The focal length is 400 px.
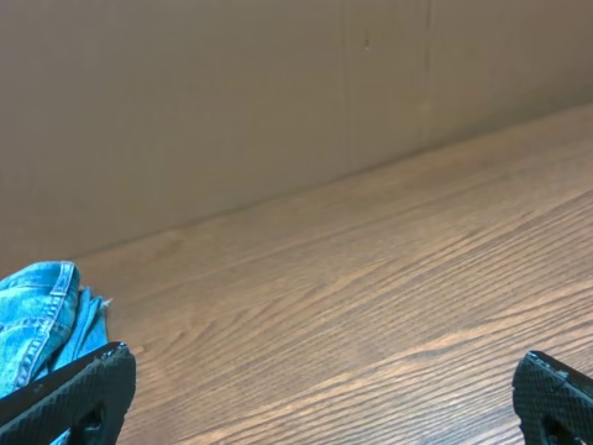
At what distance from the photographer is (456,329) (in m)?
0.319

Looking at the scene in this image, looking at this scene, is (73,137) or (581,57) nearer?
(73,137)

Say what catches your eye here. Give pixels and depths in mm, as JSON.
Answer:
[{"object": "brown cardboard wall", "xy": [240, 99], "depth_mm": 535}]

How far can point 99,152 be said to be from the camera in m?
0.531

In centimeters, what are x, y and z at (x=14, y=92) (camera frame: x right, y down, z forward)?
(-31.4, -14.6, 47.1)

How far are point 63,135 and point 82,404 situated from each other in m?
0.512

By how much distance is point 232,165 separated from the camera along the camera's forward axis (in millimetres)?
587

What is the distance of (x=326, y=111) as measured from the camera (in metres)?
0.579

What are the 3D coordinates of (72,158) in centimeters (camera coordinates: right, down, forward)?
(-28.2, -8.0, 52.7)

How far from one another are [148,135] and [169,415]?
1.157 feet

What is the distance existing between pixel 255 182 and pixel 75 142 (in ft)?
0.769

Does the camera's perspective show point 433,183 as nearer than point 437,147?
Yes

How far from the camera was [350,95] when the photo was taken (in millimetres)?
574

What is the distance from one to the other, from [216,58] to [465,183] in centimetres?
36.1

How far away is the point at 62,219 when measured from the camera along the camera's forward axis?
57.1 centimetres

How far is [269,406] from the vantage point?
300mm

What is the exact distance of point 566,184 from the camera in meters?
0.472
